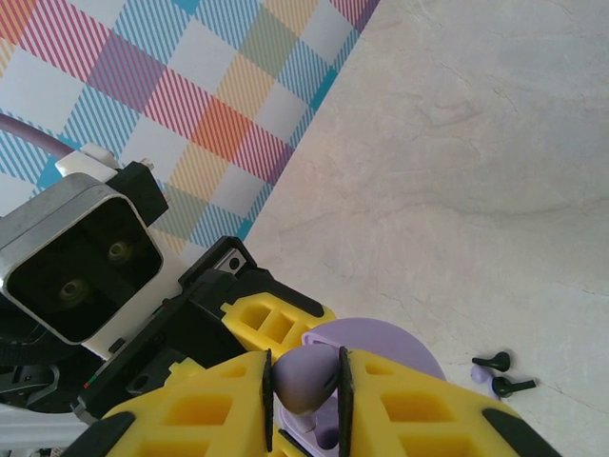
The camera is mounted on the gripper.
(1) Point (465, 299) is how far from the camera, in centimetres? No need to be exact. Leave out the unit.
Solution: 36
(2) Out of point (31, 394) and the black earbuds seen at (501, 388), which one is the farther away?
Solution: black earbuds seen at (501, 388)
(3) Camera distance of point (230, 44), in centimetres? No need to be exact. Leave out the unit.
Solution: 63
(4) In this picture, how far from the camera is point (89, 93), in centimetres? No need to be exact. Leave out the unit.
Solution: 56
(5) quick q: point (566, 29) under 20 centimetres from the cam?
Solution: No.
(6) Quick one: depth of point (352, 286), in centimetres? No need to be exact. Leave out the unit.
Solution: 48
